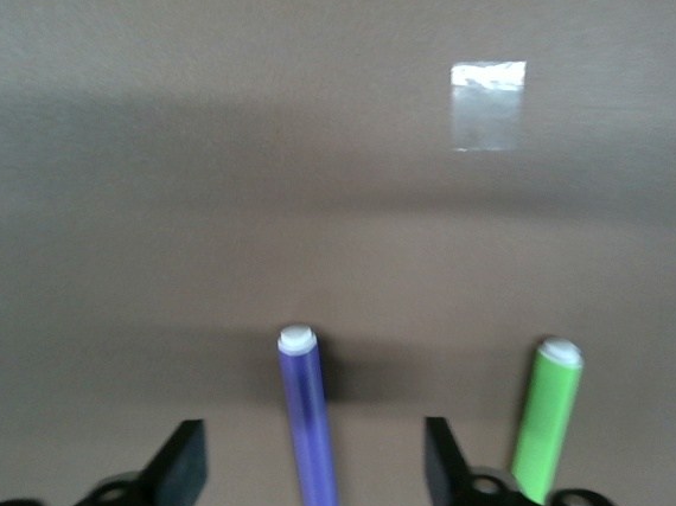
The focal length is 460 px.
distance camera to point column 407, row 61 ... 153 mm
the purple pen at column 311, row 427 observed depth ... 186 mm
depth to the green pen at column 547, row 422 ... 189 mm
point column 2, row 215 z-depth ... 167 mm
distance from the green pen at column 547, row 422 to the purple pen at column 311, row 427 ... 99 mm
